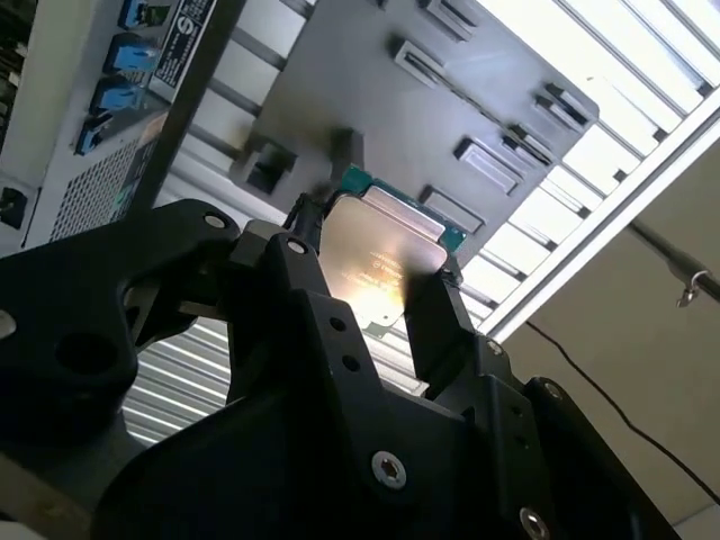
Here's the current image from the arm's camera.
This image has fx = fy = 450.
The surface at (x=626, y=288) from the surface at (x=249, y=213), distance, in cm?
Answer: About 140 centimeters apart.
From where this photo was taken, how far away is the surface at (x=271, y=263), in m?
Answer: I'd estimate 0.10 meters.
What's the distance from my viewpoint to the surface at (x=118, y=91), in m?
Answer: 0.20 meters.
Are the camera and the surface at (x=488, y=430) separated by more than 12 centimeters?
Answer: no
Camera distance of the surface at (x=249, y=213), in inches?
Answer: Looks like 15 inches.
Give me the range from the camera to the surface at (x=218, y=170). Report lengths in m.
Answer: Close to 0.36 meters.
